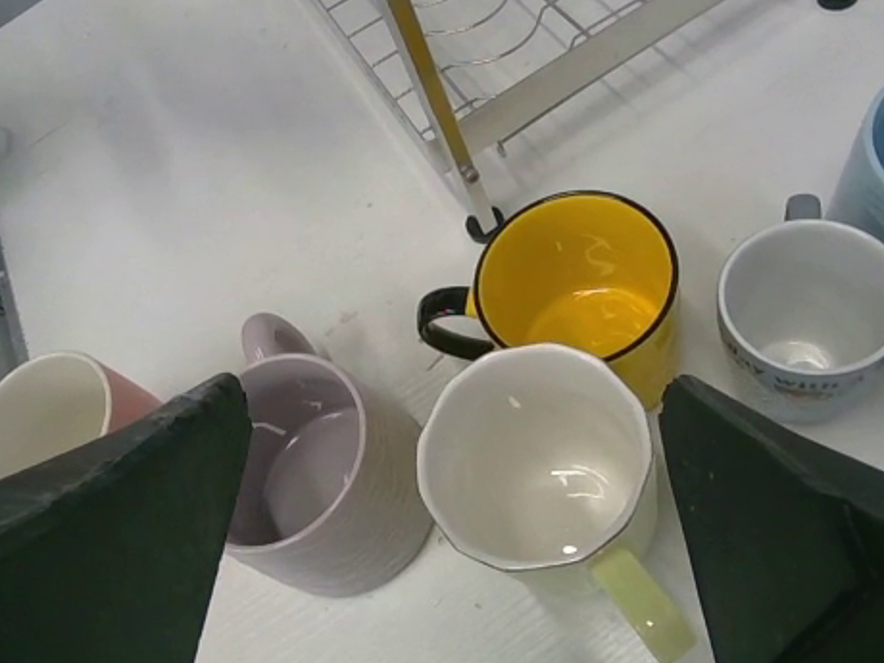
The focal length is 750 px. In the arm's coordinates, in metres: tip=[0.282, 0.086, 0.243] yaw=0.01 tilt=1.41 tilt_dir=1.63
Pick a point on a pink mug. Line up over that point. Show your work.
Pink mug: at (60, 400)
Going straight down, the gripper lands at: (601, 583)
Error right in the image ≈ -0.257 m
Error up in the image ≈ 0.086 m
Image right, in the arm's axes = (cos(yaw), sin(yaw)) = (cos(0.01), sin(0.01)) = (1.000, 0.010)
Image up, in the arm's axes = (-sin(yaw), cos(yaw)) = (-0.010, 1.000)
Move = error right × image right + error up × image up = -0.257 × (1.000, 0.010) + 0.086 × (-0.010, 1.000) = (-0.258, 0.083) m
New position = tip + move = (0.282, 0.086) + (-0.258, 0.083) = (0.024, 0.169) m
Length of the move = √((-0.258)² + 0.083²) = 0.271 m
Lined up before the move (within 0.02 m)? 0.271 ≥ 0.02, so no
